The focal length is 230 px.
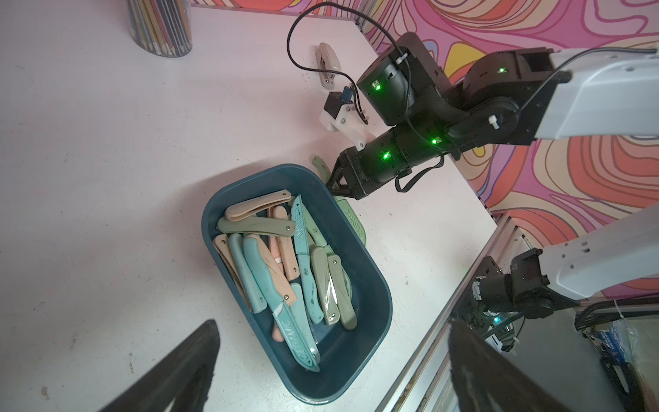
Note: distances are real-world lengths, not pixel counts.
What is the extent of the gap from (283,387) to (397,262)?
24.5 centimetres

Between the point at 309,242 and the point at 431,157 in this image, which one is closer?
the point at 431,157

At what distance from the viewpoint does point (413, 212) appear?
0.473 m

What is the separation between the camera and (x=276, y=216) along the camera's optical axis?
328mm

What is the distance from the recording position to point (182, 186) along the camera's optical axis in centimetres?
30.1

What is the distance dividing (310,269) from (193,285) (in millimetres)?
140

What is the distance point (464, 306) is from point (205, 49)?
2.094 ft

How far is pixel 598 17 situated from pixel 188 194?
75.2 cm

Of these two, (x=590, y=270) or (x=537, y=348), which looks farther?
(x=537, y=348)

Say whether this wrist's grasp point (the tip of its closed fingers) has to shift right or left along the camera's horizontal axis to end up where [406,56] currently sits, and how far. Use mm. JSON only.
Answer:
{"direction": "right", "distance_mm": 73}

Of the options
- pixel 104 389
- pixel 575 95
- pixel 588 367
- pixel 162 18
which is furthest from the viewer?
pixel 588 367

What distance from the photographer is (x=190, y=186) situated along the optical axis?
30.6 cm

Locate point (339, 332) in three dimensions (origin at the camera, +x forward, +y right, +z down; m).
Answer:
(0.308, 0.013, 0.163)

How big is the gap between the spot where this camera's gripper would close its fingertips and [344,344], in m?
0.231

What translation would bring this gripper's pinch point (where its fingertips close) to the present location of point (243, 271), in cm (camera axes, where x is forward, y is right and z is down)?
(17.9, -10.3, 2.6)

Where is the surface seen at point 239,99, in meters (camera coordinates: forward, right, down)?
(0.398, -0.156, -0.166)

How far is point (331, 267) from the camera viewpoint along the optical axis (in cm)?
32.5

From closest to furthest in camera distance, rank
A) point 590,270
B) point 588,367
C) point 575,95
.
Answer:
point 575,95 < point 590,270 < point 588,367

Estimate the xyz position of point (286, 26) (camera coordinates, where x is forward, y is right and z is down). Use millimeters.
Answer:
(547, -103, -392)

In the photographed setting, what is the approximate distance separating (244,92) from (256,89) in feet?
0.082

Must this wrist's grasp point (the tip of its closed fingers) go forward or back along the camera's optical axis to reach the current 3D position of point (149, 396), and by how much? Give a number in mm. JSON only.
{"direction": "back", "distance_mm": 35}

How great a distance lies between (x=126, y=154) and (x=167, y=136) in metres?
0.052

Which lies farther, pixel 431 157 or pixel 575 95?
pixel 431 157

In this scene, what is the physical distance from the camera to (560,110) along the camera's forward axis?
192mm

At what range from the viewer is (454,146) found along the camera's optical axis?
248mm

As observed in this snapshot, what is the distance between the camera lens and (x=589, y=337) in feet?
1.837

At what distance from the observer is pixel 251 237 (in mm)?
291
